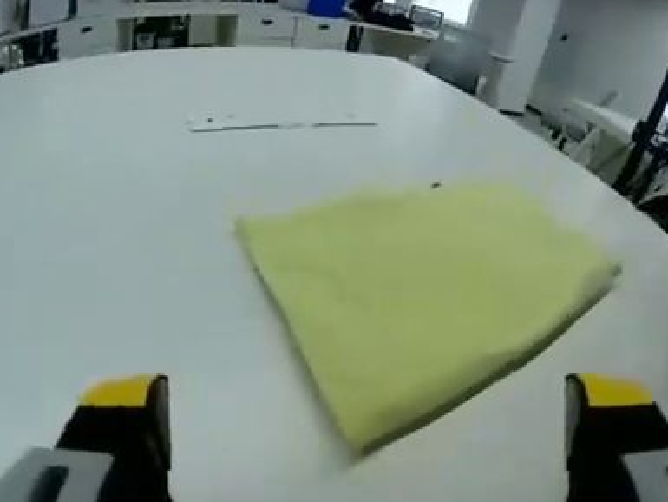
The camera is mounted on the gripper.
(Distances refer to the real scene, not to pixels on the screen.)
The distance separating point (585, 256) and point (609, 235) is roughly 14.1 centimeters.
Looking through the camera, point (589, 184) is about 58.2 centimeters away.
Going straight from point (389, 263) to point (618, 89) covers 493.0 centimeters.
